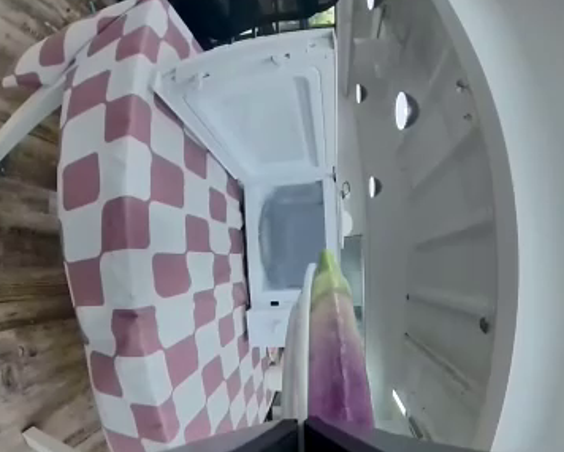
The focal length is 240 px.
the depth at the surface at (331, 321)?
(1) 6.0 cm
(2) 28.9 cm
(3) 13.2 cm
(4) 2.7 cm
(3)
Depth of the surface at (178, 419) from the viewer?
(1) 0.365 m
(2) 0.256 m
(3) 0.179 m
(2)
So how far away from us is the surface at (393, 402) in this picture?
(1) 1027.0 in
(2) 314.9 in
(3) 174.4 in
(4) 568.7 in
(3)
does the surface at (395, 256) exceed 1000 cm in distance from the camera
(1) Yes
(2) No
(2)
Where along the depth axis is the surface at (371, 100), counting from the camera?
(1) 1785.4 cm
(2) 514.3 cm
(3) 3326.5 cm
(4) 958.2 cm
(2)
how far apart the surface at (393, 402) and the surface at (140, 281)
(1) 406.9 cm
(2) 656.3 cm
(2)
